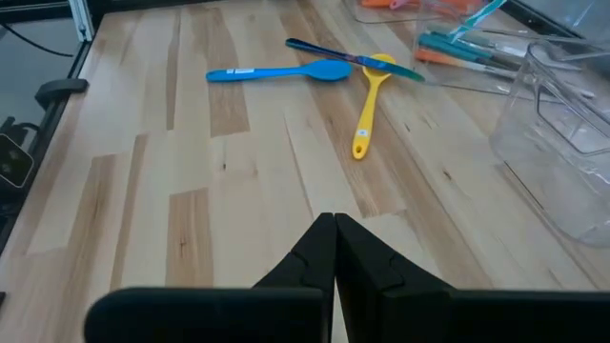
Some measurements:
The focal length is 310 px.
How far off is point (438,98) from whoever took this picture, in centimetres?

Around 40.3 cm

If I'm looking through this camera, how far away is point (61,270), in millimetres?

Around 261 mm

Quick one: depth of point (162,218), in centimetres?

Around 29.2 cm

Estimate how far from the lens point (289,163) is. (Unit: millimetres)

Around 334 mm

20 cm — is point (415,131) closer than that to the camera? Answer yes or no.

No

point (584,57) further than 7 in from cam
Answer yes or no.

Yes

